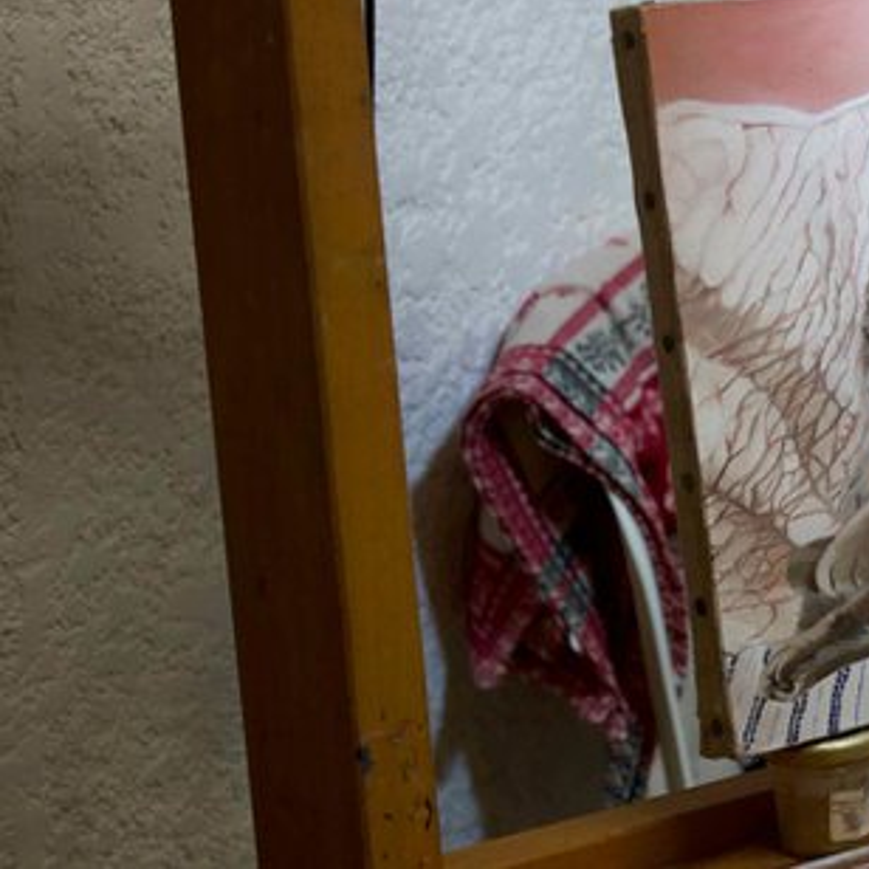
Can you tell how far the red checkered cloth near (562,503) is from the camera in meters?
2.63 m.

